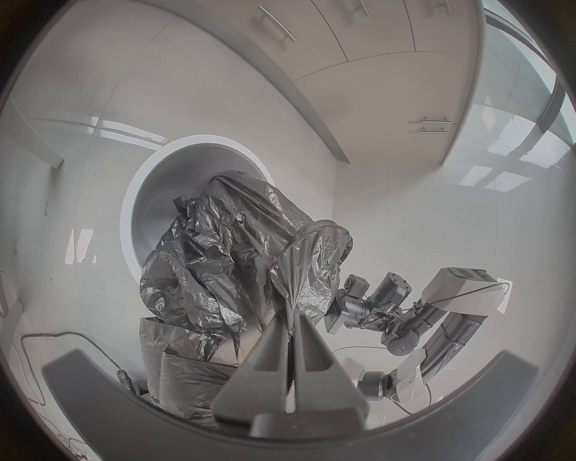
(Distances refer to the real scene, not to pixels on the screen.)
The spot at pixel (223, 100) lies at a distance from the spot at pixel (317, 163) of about 25.8 inches.
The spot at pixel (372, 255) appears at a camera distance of 38.4 inches.
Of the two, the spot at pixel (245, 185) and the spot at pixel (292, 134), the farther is the spot at pixel (292, 134).
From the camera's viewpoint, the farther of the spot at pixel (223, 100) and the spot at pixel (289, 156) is the spot at pixel (289, 156).
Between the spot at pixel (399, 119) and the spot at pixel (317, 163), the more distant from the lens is the spot at pixel (317, 163).
